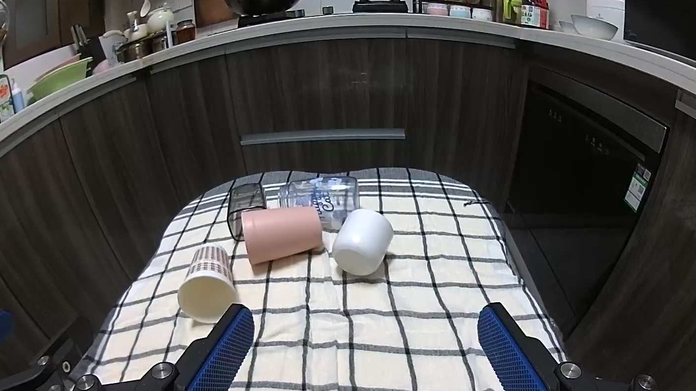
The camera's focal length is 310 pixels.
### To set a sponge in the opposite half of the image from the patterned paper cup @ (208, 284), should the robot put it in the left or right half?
right

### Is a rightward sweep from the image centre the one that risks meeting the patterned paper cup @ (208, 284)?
no

